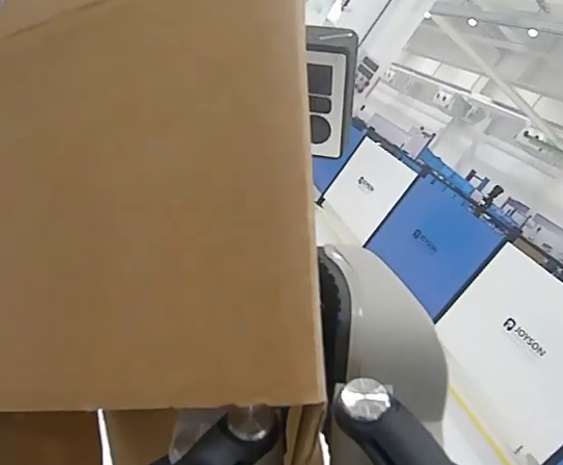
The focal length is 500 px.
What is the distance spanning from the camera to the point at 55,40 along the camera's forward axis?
11.2cm

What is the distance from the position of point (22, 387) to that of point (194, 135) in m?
0.060

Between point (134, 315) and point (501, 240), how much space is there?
4.258 metres

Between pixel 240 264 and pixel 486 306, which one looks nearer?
pixel 240 264

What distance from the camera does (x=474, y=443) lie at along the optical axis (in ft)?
10.236

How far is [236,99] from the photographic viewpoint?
96 millimetres

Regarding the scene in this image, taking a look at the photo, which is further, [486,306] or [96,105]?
[486,306]

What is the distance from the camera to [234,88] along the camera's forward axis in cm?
9.6

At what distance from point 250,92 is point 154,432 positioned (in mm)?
97

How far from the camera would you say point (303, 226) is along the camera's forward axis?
88 mm

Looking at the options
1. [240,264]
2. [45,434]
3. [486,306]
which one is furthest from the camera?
[486,306]

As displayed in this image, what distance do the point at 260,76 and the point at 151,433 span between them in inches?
3.94

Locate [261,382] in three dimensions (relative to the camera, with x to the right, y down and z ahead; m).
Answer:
(-0.002, 0.026, 0.084)

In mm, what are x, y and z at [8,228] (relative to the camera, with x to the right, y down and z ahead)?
(-55, -1, 105)

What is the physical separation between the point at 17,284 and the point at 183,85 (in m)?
0.053

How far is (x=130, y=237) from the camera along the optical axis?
0.096 m

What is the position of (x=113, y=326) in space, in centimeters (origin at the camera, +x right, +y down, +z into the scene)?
(-3.0, 1.8, 9.4)

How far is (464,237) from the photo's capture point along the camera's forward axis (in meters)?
4.223

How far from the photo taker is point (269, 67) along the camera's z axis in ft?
0.315

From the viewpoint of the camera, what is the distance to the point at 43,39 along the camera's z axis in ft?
0.373

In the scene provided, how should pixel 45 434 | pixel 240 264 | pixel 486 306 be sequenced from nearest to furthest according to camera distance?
pixel 240 264 → pixel 45 434 → pixel 486 306
